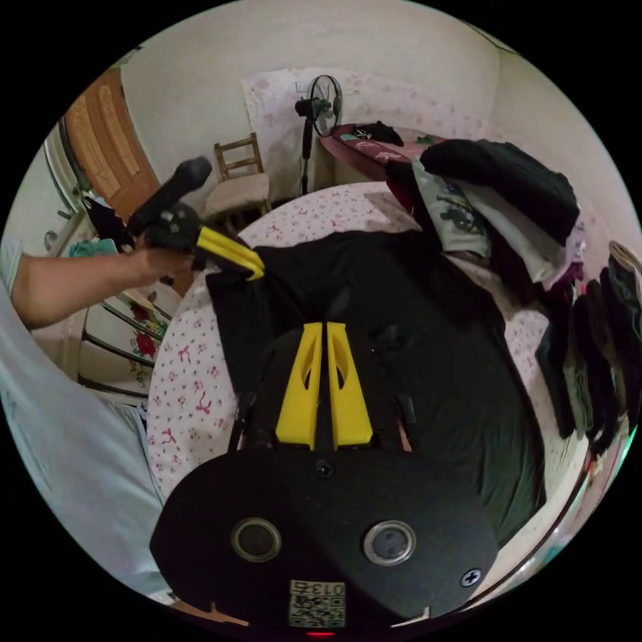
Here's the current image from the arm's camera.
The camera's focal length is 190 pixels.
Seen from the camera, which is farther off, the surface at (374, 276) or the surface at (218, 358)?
surface at (374, 276)
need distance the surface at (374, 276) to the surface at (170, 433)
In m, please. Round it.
0.39
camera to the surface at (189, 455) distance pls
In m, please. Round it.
0.18
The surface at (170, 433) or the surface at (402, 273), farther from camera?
surface at (402, 273)
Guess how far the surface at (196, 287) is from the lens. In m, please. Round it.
0.29
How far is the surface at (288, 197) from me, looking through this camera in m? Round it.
1.31
